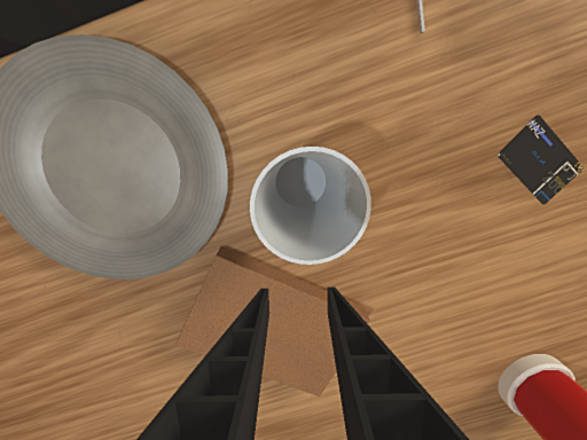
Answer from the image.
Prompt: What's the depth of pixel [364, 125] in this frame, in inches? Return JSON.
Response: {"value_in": 11.5}

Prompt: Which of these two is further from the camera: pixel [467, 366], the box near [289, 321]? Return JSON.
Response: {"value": "pixel [467, 366]"}

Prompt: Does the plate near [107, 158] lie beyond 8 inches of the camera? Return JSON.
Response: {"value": true}

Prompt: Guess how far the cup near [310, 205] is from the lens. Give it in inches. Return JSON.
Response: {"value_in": 12.1}

